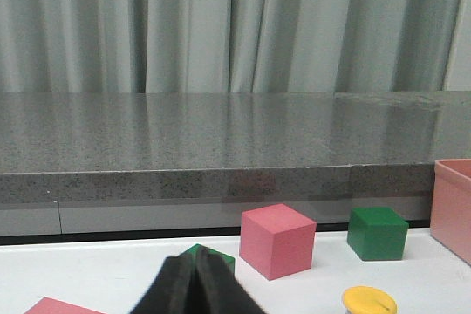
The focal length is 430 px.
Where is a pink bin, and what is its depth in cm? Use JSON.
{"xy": [450, 218], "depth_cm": 52.4}
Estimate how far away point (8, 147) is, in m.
0.621
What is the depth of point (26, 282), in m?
0.471
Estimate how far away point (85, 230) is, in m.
0.561
